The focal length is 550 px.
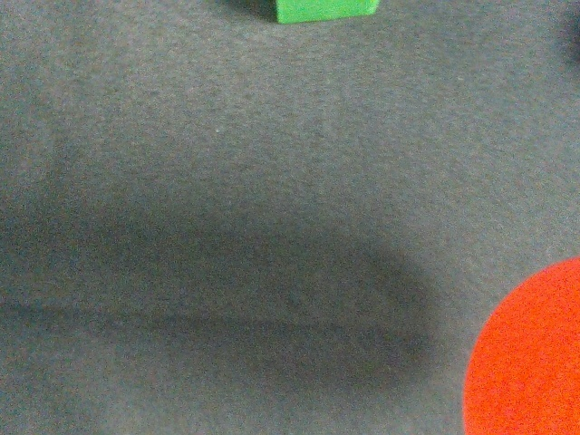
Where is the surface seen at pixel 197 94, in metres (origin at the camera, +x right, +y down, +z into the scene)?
(-0.031, -0.041, 0.182)

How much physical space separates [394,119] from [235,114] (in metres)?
0.052

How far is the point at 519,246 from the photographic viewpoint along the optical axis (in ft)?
0.591

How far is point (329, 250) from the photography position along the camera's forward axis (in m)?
0.182

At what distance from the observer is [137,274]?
183 mm

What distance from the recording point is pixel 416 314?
0.594 feet

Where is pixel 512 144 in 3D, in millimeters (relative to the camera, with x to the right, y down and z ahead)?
(72, -24, 180)

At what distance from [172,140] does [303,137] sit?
4.3 cm

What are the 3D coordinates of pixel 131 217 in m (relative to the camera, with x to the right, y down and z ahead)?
(-0.053, 0.000, 0.183)

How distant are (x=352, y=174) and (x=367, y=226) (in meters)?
0.018

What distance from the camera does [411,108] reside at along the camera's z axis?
18.1 centimetres

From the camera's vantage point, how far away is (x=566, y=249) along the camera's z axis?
0.180 m

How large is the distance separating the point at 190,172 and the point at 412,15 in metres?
0.089

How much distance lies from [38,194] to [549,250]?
0.168 meters

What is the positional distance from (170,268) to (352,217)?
0.205 ft

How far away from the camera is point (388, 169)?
181 millimetres

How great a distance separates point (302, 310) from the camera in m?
0.182

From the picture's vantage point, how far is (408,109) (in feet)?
0.593
